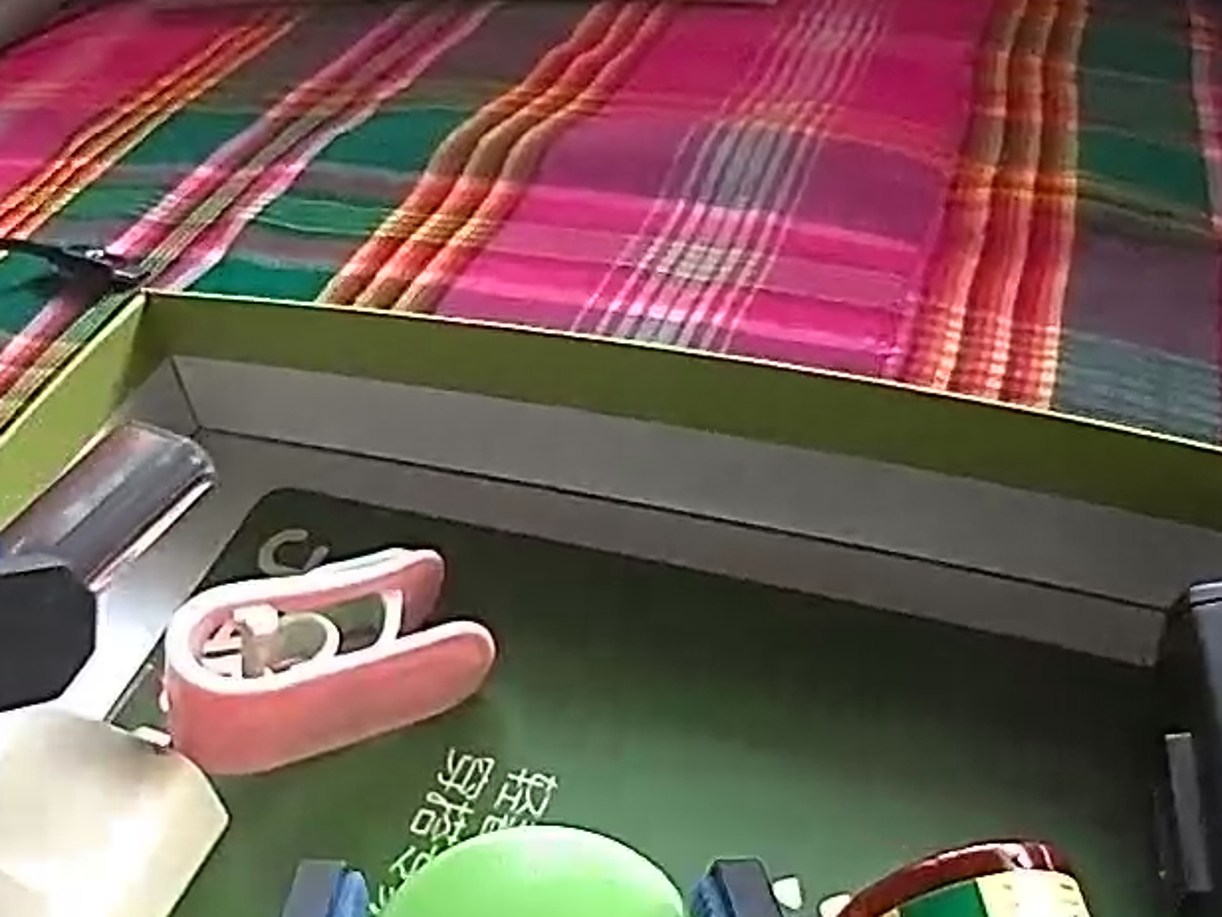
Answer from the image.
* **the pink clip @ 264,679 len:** 4.6 cm
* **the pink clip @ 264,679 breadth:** 2.5 cm
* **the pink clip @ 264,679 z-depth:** 16.2 cm
